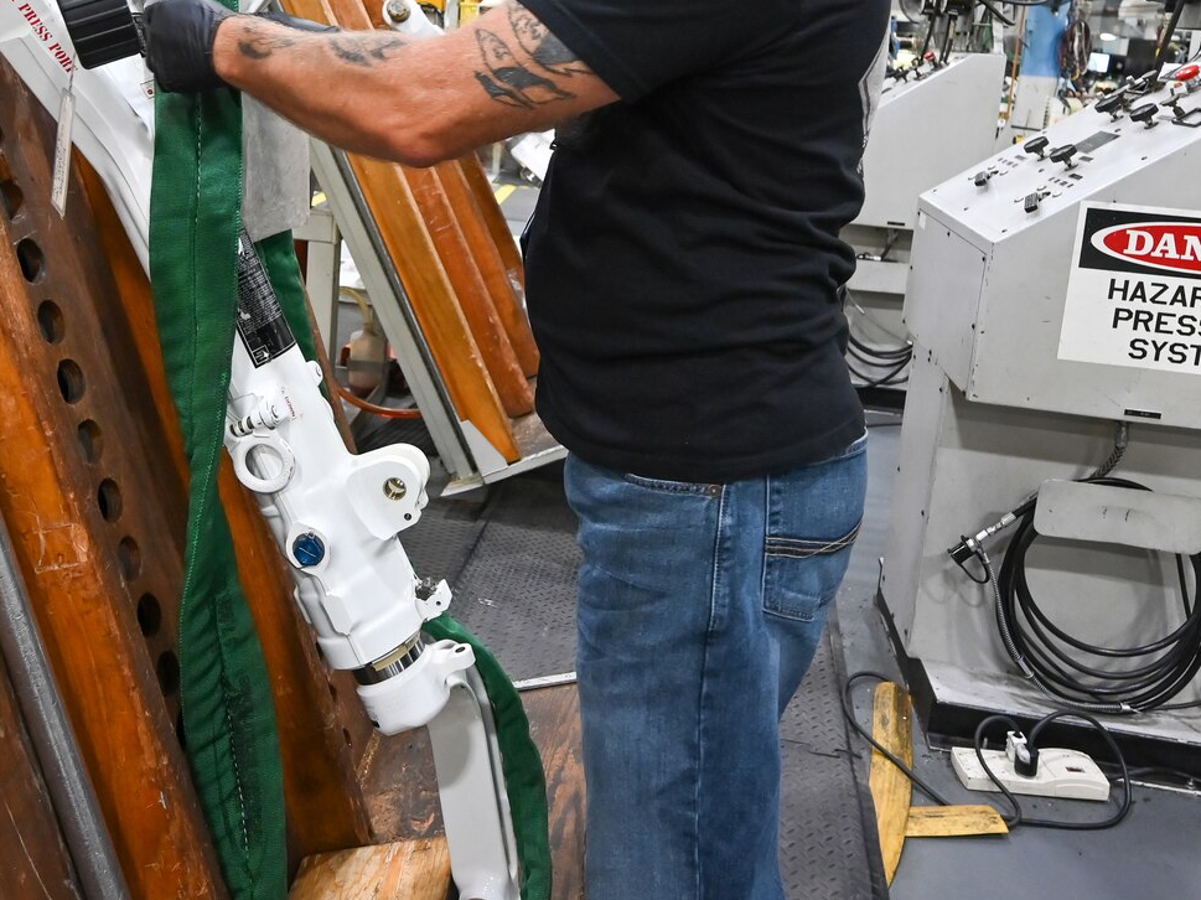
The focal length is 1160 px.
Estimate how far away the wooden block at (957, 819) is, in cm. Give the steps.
Endpoints: (905, 824), (1008, 823)
Real size ≈ 20.7 cm
Apparent size = √((1008 - 905)² + (824 - 823)²) = 103 px
Distance = focal length × real size / apparent size = 1160 × 20.7 / 103 = 233.1 cm
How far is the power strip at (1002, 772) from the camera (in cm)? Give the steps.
Endpoints: (952, 765), (1107, 777)
Real size ≈ 32.6 cm
Apparent size = √((1107 - 952)² + (777 - 765)²) = 155 px
Distance = focal length × real size / apparent size = 1160 × 32.6 / 155 = 244.0 cm
